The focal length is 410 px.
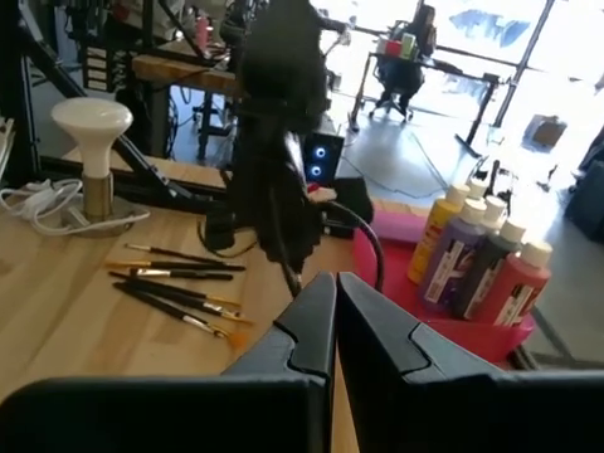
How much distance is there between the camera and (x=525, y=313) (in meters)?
0.479

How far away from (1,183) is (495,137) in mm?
4627

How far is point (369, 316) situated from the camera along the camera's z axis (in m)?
0.078

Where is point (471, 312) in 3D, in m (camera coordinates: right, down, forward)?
(0.224, 0.114, 0.539)

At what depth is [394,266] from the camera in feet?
2.164

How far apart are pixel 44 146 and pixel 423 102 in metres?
4.479

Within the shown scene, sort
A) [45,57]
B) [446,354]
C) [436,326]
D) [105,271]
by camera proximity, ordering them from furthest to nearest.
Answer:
[45,57] → [105,271] → [436,326] → [446,354]

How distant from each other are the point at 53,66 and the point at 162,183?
21.8 centimetres

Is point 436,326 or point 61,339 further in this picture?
point 436,326

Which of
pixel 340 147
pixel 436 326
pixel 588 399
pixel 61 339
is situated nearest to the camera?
pixel 588 399

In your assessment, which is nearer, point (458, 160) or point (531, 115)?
point (458, 160)

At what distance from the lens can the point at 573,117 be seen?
4091 mm

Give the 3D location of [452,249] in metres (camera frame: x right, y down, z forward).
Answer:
(0.196, 0.030, 0.530)

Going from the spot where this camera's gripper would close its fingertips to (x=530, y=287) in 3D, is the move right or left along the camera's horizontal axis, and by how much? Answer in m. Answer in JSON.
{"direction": "right", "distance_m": 0.246}

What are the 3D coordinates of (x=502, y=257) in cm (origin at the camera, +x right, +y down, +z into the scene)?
(24.6, 3.8, 49.8)

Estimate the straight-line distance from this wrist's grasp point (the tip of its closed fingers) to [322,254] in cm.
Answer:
54.3

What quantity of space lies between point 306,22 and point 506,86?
462.2 centimetres

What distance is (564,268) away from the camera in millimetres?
2568

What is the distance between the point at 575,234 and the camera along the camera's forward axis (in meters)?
3.074

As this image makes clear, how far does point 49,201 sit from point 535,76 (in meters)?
4.707

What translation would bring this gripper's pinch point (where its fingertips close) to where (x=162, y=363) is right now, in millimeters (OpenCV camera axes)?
(-153, 122, 311)

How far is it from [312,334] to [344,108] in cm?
454.8

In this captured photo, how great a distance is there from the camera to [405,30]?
403.0cm

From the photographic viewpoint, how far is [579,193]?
3.240m

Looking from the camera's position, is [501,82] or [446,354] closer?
[446,354]

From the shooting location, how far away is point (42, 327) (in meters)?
0.427

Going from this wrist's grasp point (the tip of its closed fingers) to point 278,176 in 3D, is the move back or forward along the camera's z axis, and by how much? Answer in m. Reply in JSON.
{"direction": "forward", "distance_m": 0.215}
